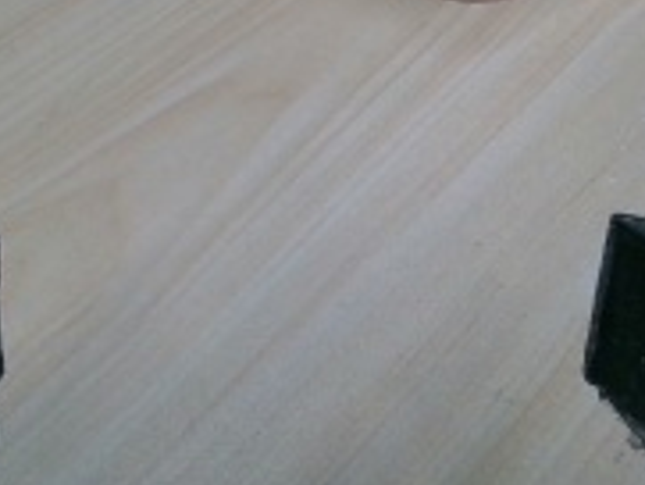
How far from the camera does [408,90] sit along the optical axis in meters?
0.214

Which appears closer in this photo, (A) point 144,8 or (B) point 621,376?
(B) point 621,376

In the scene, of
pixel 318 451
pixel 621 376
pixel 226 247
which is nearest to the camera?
pixel 621 376

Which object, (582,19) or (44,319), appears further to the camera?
(582,19)

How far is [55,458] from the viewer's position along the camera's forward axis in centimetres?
16.0

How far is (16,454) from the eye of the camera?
161 millimetres

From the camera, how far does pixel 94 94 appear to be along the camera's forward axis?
8.55 inches

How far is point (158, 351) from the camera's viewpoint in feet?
0.569

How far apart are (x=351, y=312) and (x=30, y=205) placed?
8.9cm

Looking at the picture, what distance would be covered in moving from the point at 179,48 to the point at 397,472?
13.6cm

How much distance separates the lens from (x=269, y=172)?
200 millimetres

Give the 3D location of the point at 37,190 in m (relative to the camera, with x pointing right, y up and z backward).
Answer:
(-0.076, 0.014, -0.199)

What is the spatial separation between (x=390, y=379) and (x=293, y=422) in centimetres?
2.3

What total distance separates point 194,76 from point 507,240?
9.8 cm

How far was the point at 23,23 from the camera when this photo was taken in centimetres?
23.5

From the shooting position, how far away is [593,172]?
0.649ft

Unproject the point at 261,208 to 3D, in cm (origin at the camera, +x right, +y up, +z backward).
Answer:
(-1.6, 0.9, -19.4)

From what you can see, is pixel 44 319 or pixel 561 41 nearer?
pixel 44 319

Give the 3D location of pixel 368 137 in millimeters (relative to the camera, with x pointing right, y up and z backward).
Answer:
(12, 28, -206)

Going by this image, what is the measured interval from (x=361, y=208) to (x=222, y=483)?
0.074 meters

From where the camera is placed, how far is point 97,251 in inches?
7.40

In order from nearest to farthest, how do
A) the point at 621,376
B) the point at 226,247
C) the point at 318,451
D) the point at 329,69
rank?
the point at 621,376
the point at 318,451
the point at 226,247
the point at 329,69

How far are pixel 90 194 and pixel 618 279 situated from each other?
13.9 cm
